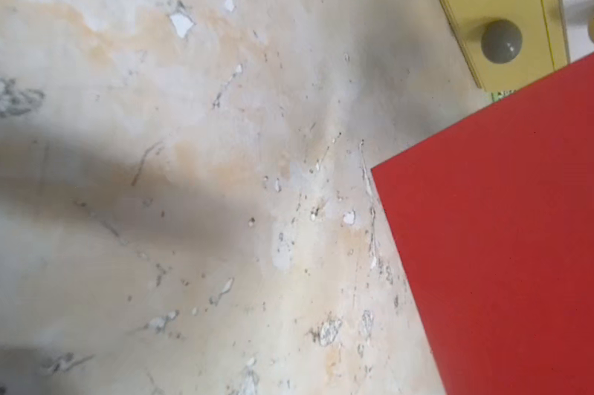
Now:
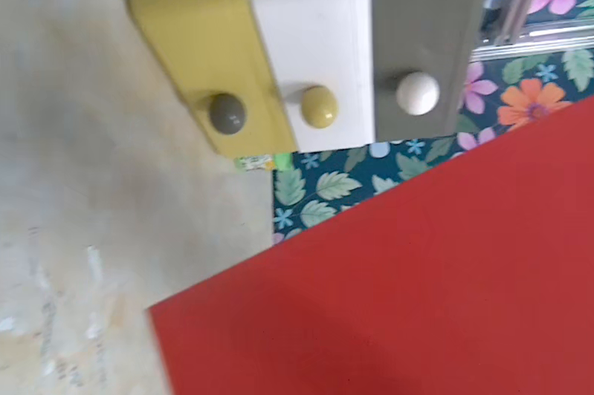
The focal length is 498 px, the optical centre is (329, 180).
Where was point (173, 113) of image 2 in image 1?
[447, 46]
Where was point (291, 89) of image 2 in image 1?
[578, 8]
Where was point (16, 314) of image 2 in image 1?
[354, 211]
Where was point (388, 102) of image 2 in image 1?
out of view
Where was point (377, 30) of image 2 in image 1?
out of view
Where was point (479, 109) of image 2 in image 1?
out of view
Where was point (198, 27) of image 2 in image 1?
out of view
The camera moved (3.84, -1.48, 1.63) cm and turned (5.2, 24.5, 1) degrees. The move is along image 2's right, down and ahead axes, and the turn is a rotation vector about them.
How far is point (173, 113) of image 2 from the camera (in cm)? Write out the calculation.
Same point in image 1: (447, 46)
Lens distortion: small, but non-square pixels can throw off triangulation
Depth by eye ≈ 35.7 cm
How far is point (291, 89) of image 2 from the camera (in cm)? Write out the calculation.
Same point in image 1: (578, 8)
Lens distortion: small, but non-square pixels can throw off triangulation
Depth by eye ≈ 36.9 cm
